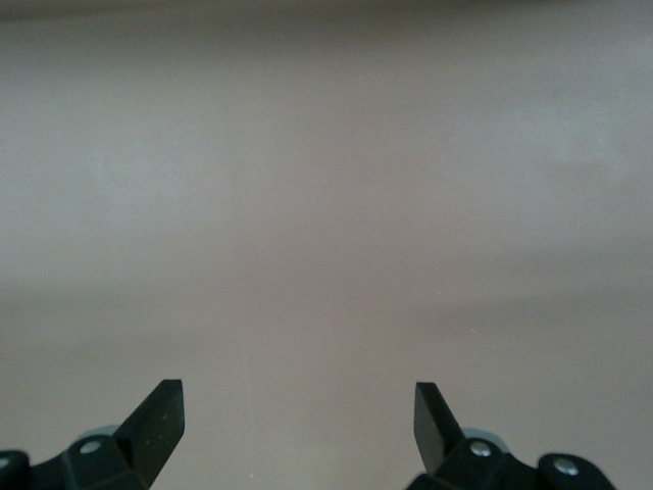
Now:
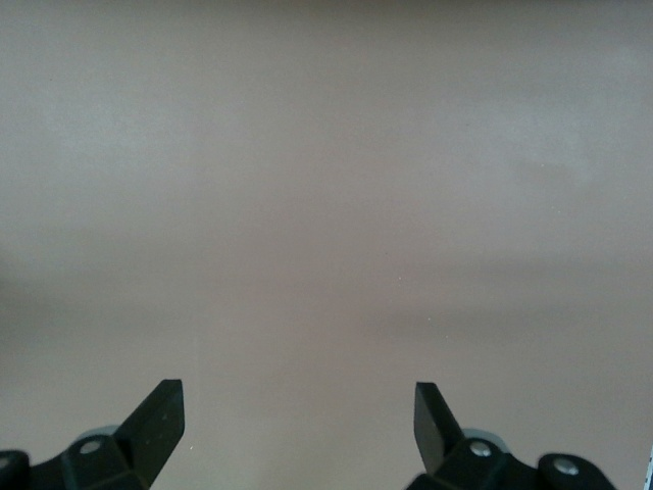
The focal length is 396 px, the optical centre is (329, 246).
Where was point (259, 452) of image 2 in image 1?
[317, 477]
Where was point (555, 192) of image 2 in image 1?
[591, 191]
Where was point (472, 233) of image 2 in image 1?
[509, 241]
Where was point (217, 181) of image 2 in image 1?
[253, 217]
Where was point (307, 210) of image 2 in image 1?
[341, 236]
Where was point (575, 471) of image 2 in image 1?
on the gripper
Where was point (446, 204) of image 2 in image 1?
[478, 215]
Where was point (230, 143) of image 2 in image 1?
[261, 180]
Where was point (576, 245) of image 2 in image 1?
[621, 242]
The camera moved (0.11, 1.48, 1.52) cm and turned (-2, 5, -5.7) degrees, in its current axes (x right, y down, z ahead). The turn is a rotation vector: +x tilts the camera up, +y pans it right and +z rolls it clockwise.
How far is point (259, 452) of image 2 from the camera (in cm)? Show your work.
Same point in image 1: (317, 477)
Lens distortion: small
Without the rotation = (317, 477) rotated by (2, -5, 5.7) degrees = (261, 457)
Shift in y = 457 - 452 = 5 px, too small to triangulate
Depth ≈ 63.4 cm
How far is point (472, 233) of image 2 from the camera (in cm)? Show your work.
Same point in image 1: (509, 241)
Lens distortion: small
Without the rotation = (509, 241) rotated by (2, -5, 5.7) degrees = (469, 243)
Shift in y = 243 - 233 = 10 px
Pixels from centre = 243 - 246 = -3 px
Depth = (focal length · move down - pixels from centre · move ahead) / shift = (396 · 1.48 - (-3) · 1.52) / 10 = (586.08 - (-4.56)) / 10 = 590.64 / 10 = 59.1 cm
